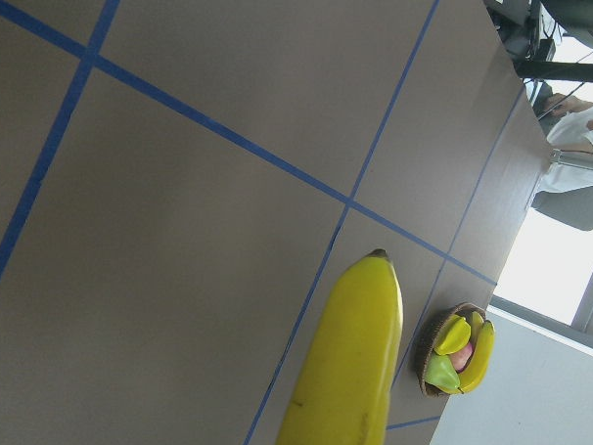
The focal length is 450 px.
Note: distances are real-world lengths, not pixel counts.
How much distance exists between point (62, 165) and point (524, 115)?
98.9cm

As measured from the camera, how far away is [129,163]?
0.401 meters

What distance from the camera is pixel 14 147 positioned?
0.334 metres

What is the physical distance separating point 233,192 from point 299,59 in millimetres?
165

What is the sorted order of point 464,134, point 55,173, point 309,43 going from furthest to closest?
point 464,134 → point 309,43 → point 55,173

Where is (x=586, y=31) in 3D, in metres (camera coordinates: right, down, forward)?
(0.599, -0.394, 0.929)

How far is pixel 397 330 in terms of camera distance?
195 mm

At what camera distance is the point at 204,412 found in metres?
0.567

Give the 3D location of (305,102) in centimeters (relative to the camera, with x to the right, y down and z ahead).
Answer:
(1.1, -14.0, 52.9)

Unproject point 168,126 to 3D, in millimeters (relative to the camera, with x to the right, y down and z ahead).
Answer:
(-117, -88, 416)

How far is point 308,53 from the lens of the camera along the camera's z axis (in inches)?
20.08

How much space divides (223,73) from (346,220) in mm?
299

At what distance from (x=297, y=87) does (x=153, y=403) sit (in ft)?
1.275

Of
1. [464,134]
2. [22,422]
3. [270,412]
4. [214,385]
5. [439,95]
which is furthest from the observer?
[464,134]

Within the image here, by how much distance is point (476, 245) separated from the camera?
1056 mm

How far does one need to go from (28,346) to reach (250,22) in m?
0.357

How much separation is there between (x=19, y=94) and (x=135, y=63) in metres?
0.093

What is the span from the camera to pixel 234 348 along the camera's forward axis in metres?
0.571

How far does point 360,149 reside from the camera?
0.631 meters

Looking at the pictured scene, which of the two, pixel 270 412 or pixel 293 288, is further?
pixel 270 412

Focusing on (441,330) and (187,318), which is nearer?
(187,318)

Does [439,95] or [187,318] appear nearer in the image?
[187,318]

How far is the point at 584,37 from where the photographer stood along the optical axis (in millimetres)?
979
